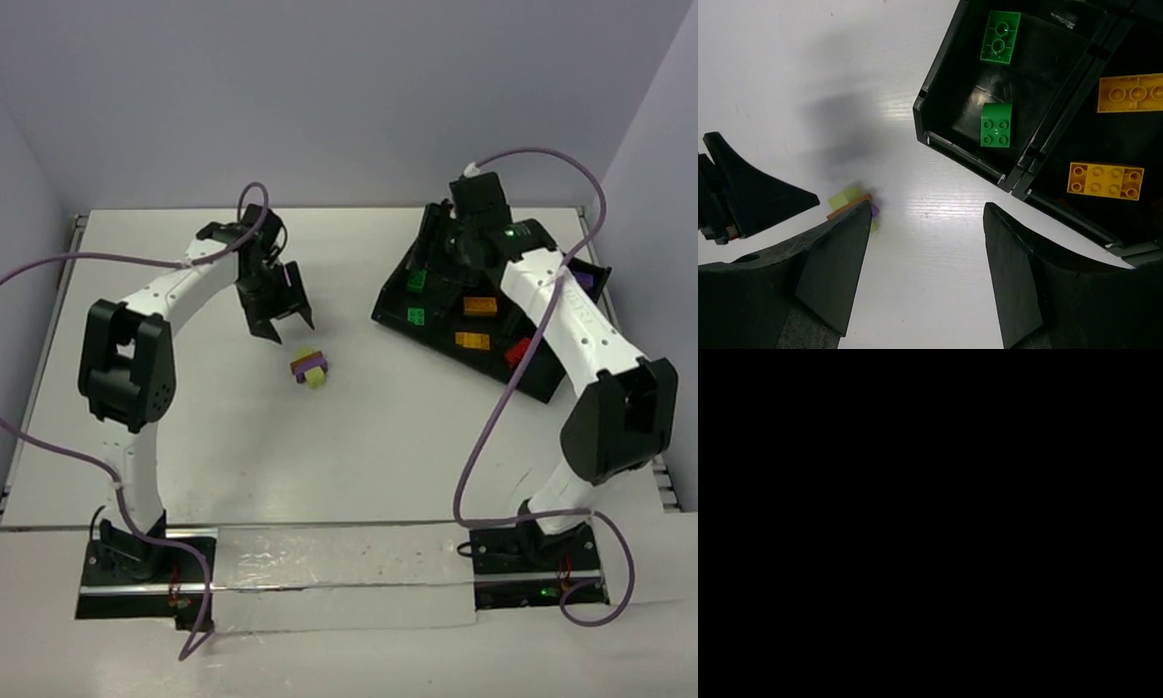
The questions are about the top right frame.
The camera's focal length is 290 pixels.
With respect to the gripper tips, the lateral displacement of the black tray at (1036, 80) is 10.8 cm right.
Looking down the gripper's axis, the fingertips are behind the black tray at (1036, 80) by 18.4 cm.
